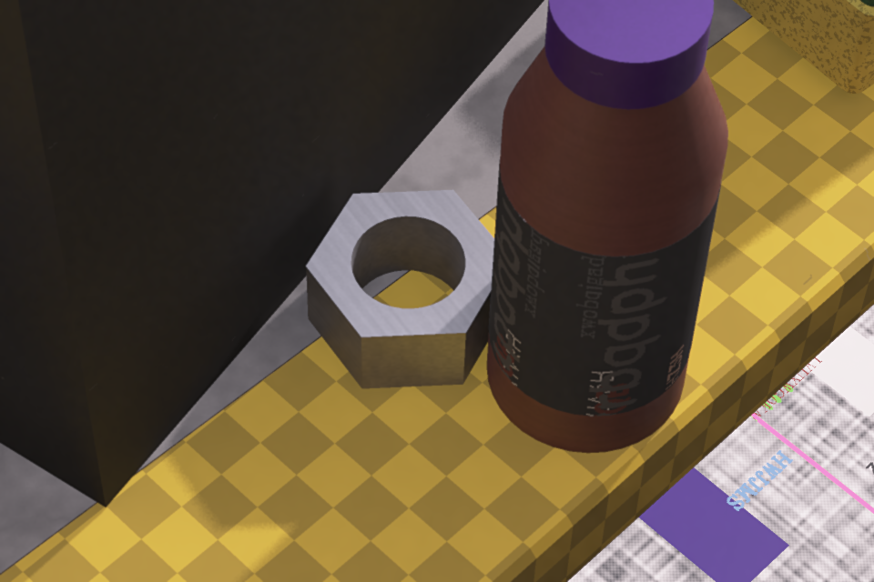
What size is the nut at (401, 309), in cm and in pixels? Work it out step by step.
Real size ≈ 4.3 cm
Endpoints: (397, 192), (405, 387)
Apparent size = √((405 − 397)² + (387 − 192)²) = 195 px
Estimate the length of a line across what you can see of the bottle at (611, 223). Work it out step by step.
Real size ≈ 4.3 cm
Endpoints: (495, 216), (712, 230)
Apparent size = √((712 − 495)² + (230 − 216)²) = 217 px
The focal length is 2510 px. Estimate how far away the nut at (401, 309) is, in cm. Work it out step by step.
Distance from the camera = focal length × real size ÷ apparent size = 2510 × 4.3 ÷ 195 = 55.3 cm
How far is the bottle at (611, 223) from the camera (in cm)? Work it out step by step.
Distance from the camera = focal length × real size ÷ apparent size = 2510 × 4.3 ÷ 217 = 49.7 cm
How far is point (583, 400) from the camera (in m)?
0.524
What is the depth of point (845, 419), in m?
1.519
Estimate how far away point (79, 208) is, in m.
0.454
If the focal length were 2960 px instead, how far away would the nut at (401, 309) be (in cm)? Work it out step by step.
Distance from the camera = focal length × real size ÷ apparent size = 2960 × 4.3 ÷ 195 = 65.3 cm
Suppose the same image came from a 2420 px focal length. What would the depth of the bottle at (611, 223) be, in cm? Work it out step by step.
Distance from the camera = focal length × real size ÷ apparent size = 2420 × 4.3 ÷ 217 = 48.0 cm
